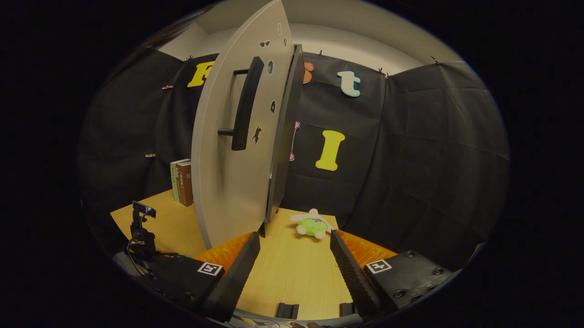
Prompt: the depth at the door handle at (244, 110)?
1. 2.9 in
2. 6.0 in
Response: 2. 6.0 in

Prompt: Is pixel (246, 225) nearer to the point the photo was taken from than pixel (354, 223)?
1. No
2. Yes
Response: 2. Yes

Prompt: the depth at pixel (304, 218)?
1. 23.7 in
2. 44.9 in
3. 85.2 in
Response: 1. 23.7 in

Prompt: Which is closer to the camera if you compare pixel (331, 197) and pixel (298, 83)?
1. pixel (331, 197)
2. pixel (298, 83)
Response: 2. pixel (298, 83)

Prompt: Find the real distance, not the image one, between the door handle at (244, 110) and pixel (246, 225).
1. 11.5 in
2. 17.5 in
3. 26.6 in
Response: 1. 11.5 in

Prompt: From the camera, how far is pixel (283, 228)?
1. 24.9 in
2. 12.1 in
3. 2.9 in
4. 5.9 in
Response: 1. 24.9 in

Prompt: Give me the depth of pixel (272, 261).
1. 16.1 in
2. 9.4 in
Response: 1. 16.1 in

